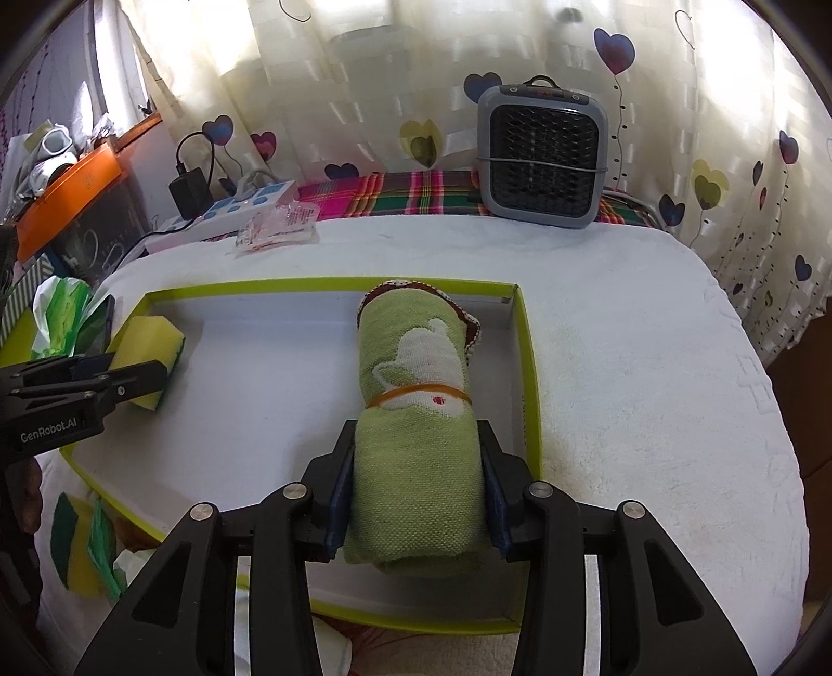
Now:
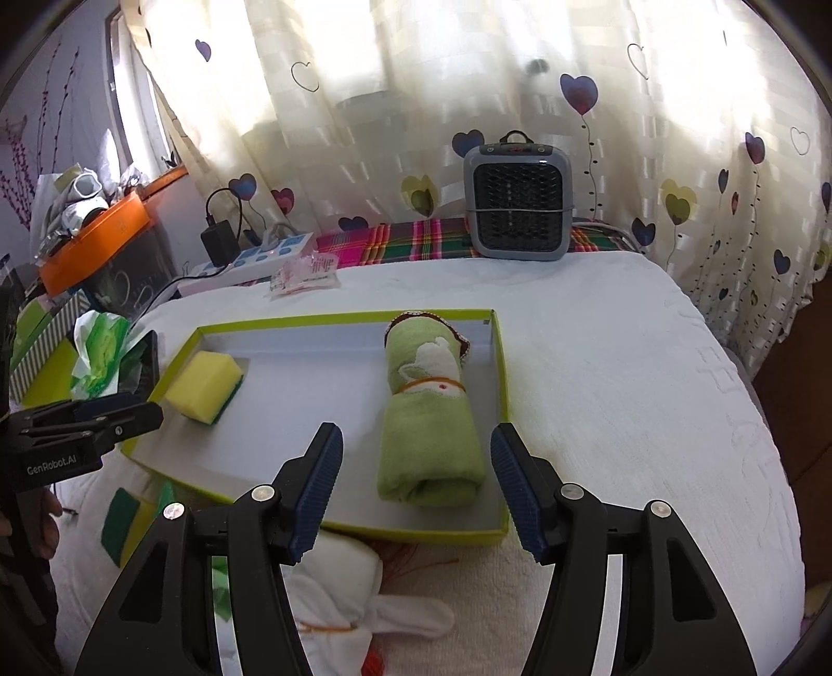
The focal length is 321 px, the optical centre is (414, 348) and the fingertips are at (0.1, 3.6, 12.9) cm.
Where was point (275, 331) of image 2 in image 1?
[228, 299]
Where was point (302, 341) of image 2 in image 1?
[261, 312]
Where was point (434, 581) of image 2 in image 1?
[419, 652]
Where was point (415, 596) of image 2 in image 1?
[394, 671]
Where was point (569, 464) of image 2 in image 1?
[597, 495]
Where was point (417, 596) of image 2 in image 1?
[397, 670]
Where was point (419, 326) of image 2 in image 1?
[406, 302]
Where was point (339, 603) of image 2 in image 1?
out of view
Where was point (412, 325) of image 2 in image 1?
[396, 300]
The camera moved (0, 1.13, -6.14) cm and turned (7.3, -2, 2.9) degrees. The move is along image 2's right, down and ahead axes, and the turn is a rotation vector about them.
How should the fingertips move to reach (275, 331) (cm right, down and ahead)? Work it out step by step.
In image 1: (228, 299)
Lens distortion: too large to triangulate
Depth by eye ≈ 25.2 cm
Right of the camera ≈ -11.7 cm
Down from the camera ≈ -1.5 cm
Offset = (right, down, depth) − fingertips = (-11.7, -1.5, 25.2) − (0.1, 3.6, 12.9) = (-11.8, -5.1, 12.3) cm
Is that point where the fingertips would close? no
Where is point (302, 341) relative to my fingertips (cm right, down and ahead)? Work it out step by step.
In image 1: (261, 312)
Lens distortion: too large to triangulate
Depth by eye ≈ 25.3 cm
Right of the camera ≈ -9.2 cm
Down from the camera ≈ -0.6 cm
Offset = (right, down, depth) − fingertips = (-9.2, -0.6, 25.3) − (0.1, 3.6, 12.9) = (-9.3, -4.2, 12.4) cm
Is that point where the fingertips would close? no
